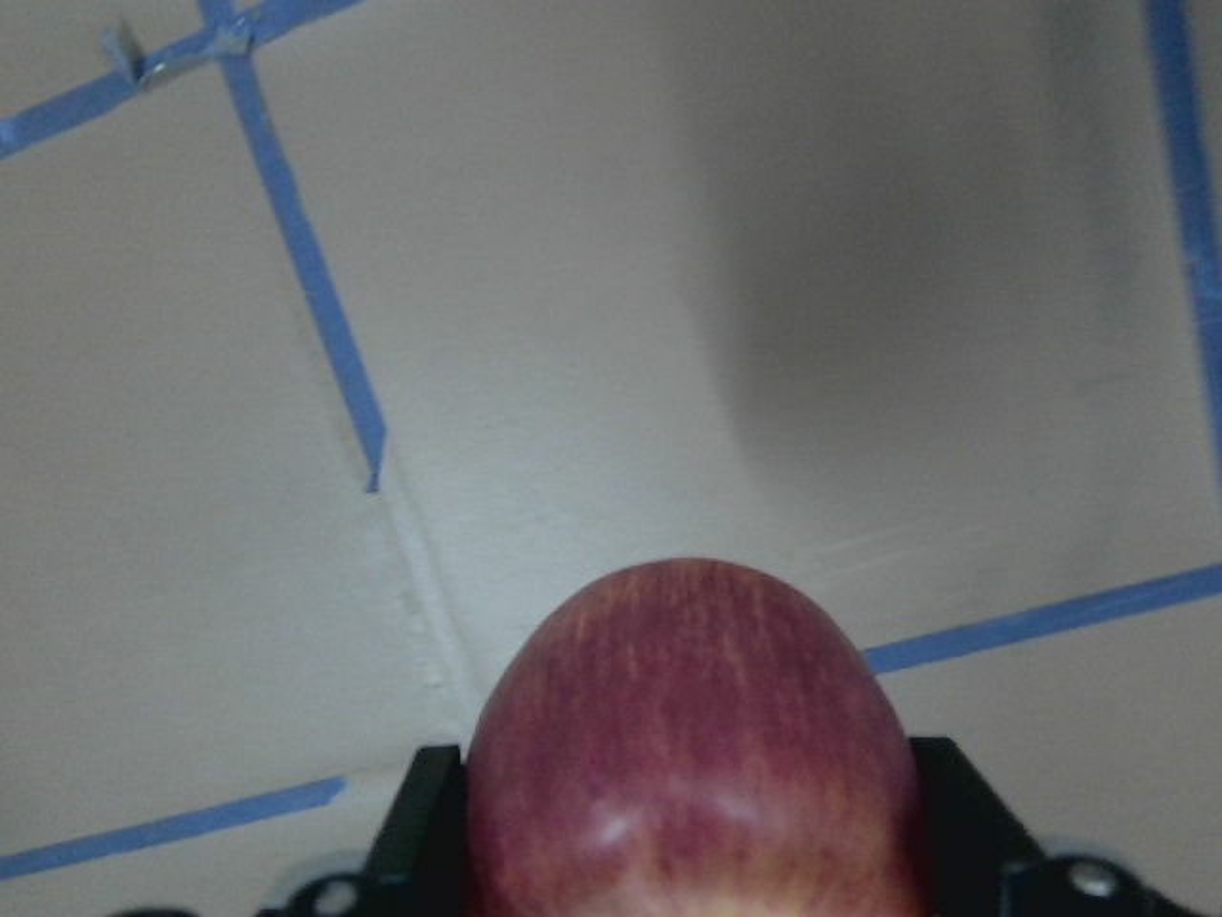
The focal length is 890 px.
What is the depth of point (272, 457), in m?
0.286
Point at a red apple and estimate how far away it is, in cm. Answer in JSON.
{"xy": [690, 749], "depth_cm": 12.6}
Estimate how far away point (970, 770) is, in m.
0.137
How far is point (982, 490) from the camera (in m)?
0.264
